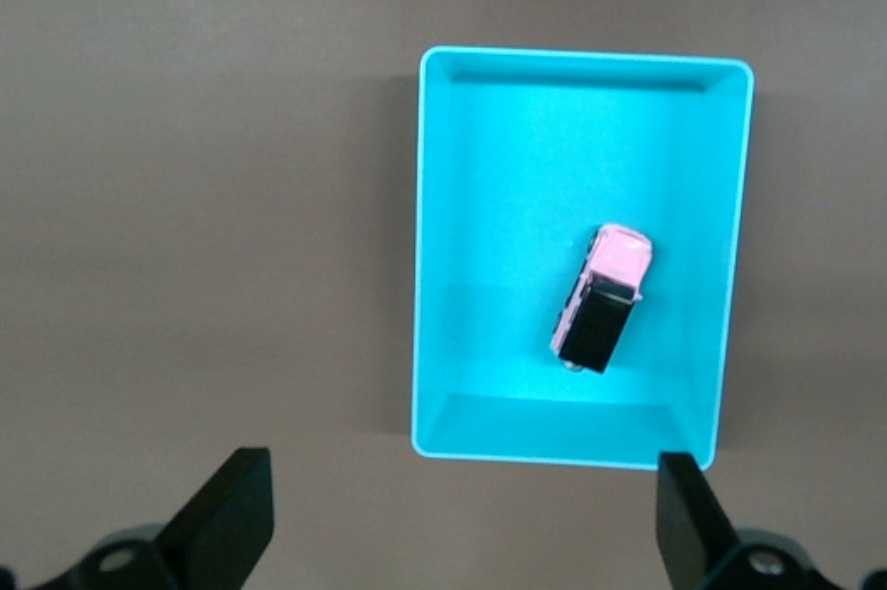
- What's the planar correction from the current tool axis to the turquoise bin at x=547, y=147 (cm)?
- right 4.4 centimeters, then up 8.1 centimeters
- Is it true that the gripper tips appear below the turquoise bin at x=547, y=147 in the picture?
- yes
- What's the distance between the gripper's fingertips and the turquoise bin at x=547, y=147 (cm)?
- 44.1 centimeters
